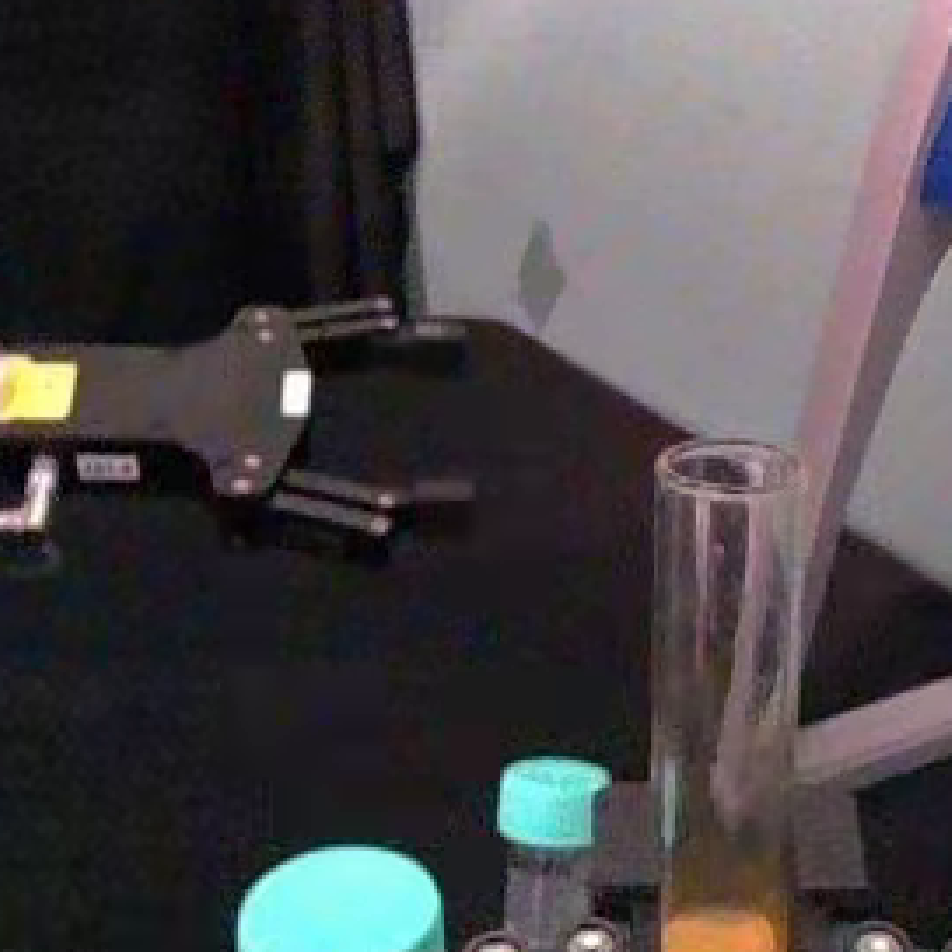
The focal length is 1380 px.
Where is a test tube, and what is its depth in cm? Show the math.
Location: (726, 495)
Endpoints: (653, 772), (793, 774)
Apparent size = sqrt((793 - 653)**2 + (774 - 772)**2) = 140 px
Physical size ~ 1.5 cm
Depth = focal length * physical size / apparent size = 1380 * 1.5 / 140 = 14.8 cm
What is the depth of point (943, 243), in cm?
41.4
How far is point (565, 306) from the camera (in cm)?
88.8
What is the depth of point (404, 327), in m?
0.473
